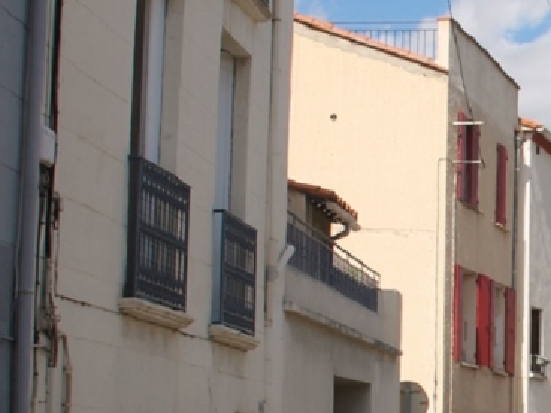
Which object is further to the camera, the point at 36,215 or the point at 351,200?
the point at 351,200

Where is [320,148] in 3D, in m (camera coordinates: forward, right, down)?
(24.64, 0.76, -0.98)

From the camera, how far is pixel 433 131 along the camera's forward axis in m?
24.6

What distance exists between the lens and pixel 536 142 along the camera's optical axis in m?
30.0

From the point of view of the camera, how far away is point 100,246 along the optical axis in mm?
9286

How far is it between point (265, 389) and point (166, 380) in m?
2.77

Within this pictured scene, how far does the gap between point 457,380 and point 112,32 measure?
54.3 ft

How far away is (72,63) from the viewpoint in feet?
29.2

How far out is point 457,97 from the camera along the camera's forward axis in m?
25.1

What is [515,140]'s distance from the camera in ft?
96.0

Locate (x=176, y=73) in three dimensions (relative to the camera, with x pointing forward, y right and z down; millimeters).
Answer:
(10751, -716, -968)

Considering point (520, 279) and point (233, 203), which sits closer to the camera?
point (233, 203)

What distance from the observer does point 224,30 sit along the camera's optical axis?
476 inches

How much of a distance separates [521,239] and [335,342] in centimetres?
1407

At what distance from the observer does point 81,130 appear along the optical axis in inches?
355

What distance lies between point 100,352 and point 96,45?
1.93 m

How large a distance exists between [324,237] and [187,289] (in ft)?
18.3

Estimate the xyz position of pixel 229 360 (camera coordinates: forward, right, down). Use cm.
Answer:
(1216, -39, 128)

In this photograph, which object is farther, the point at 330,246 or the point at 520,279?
the point at 520,279

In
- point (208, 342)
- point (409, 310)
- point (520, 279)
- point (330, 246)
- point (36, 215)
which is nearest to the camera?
point (36, 215)

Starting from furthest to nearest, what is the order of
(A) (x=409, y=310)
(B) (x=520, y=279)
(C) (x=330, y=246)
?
1. (B) (x=520, y=279)
2. (A) (x=409, y=310)
3. (C) (x=330, y=246)

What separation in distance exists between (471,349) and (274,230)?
13.5 m

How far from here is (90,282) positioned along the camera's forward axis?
909 cm
